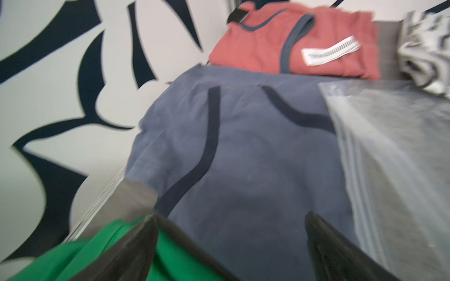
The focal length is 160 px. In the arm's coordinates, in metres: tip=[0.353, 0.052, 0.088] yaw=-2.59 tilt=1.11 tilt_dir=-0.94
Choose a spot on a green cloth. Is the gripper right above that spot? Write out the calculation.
Green cloth: pixel (64, 260)
Where the gripper would land: (236, 237)
Offset right in the image ≈ -0.169 m
Offset up in the image ≈ -0.016 m
Image right, in the arm's axes = (cos(yaw), sin(yaw)) = (cos(-2.59), sin(-2.59)) = (-0.852, -0.524)
Image up, in the arm's axes = (-sin(yaw), cos(yaw)) = (0.524, -0.852)
Move = offset right * image right + offset up * image up = -0.169 * (-0.852, -0.524) + (-0.016) * (0.524, -0.852) = (0.136, 0.102) m
New position = tip + move = (0.353, 0.052) + (0.136, 0.102) = (0.489, 0.154) m
Distance to move = sqrt(0.136^2 + 0.102^2) = 0.170 m
Lined up (within 0.02 m)? 0.170 >= 0.02, so no
